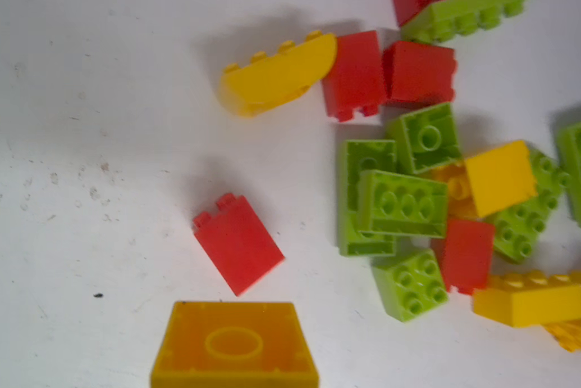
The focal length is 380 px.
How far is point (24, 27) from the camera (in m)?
0.204
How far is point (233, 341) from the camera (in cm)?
8.1
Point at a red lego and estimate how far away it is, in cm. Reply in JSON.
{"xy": [238, 244], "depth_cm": 19.4}
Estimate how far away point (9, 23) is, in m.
0.203
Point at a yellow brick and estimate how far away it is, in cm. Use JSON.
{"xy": [234, 377], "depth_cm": 7.1}
